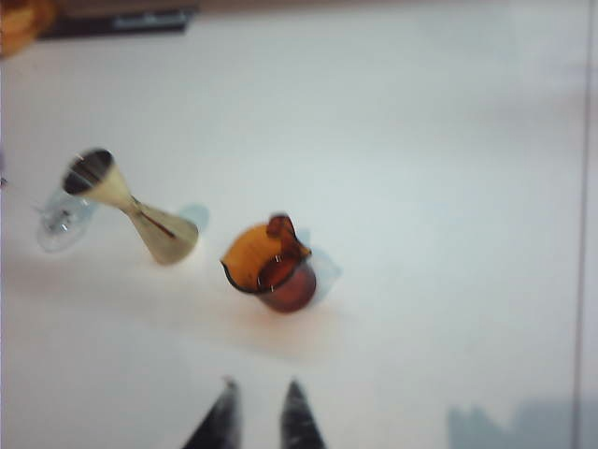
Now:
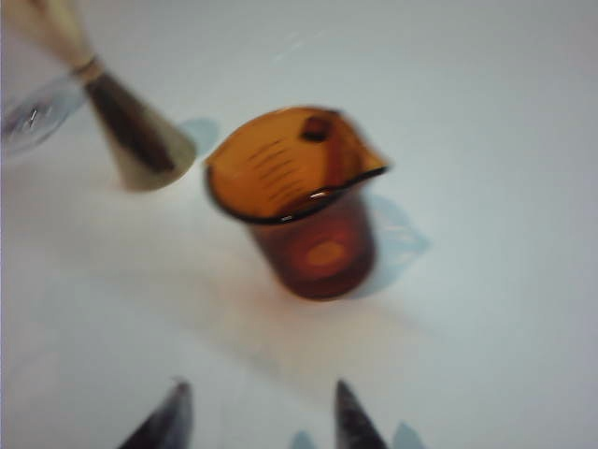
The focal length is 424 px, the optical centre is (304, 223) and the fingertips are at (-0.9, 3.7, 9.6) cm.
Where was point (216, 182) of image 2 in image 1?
[229, 272]
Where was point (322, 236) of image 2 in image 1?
[287, 287]
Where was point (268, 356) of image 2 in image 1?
[269, 349]
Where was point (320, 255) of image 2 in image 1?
[290, 296]
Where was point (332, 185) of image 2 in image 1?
[286, 250]
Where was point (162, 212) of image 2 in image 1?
[187, 276]
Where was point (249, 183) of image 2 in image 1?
[244, 265]
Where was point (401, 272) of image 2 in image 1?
[330, 289]
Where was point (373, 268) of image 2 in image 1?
[316, 290]
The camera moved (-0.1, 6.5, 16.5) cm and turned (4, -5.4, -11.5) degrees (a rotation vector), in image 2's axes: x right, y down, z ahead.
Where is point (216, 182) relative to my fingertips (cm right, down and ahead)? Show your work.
Same point in image 1: (229, 272)
Lens distortion: small
Without the rotation = (229, 272) rotated by (-4, 5.4, 11.5) degrees = (258, 289)
Parallax in y = 289 − 182 = 107 px
Pixels from centre = 289 − 223 = 66 px
Depth = (focal length × move down − pixels from centre × move ahead) / parallax = (424 × 6.5 − 66 × 16.5) / 107 = (2756 − 1089) / 107 = 1667 / 107 = 15.6 cm
Right of the camera = (x − centre x) × depth / focal length = (216 − 304) × 15.6 / 424 = -3.2 cm
Down from the camera = (y − centre y) × depth / focal length = (182 − 223) × 15.6 / 424 = -1.5 cm
From the fingertips = (right, down, depth) − fingertips = (-3.2, -1.5, 15.6) − (-0.9, 3.7, 9.6) = (-2.3, -5.2, 6.0) cm
Would the fingertips close on that exact spot? no
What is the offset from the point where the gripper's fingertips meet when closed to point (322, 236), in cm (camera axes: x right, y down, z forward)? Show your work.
Same point in image 1: (287, 287)
Lens distortion: small
Without the rotation = (287, 287) rotated by (-4, 5.4, 11.5) degrees = (311, 317)
Parallax in y = 317 − 236 = 81 px
Pixels from centre = 317 − 223 = 94 px
Depth = (focal length × move down − pixels from centre × move ahead) / parallax = (424 × 6.5 − 94 × 16.5) / 81 = (2756 − 1551) / 81 = 1205 / 81 = 14.9 cm
Right of the camera = (x − centre x) × depth / focal length = (322 − 304) × 14.9 / 424 = 0.6 cm
Down from the camera = (y − centre y) × depth / focal length = (236 − 223) × 14.9 / 424 = 0.5 cm
From the fingertips = (right, down, depth) − fingertips = (0.6, 0.5, 14.9) − (-0.9, 3.7, 9.6) = (1.5, -3.2, 5.3) cm
Would the fingertips close on that exact spot? no
